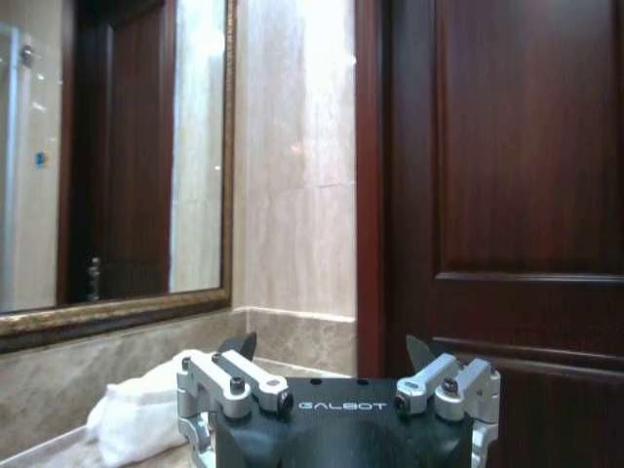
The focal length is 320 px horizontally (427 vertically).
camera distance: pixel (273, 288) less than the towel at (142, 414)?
No.
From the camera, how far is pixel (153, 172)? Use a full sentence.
Pixel (153, 172) lies at roughly 137.3 cm from the camera.
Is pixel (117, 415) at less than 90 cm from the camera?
Yes.
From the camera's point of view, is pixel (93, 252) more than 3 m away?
No.
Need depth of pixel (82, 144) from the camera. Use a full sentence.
Pixel (82, 144) sits 156.7 cm from the camera.
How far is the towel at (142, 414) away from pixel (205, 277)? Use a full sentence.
The distance separating the towel at (142, 414) and pixel (205, 277) is roughly 65.6 cm.
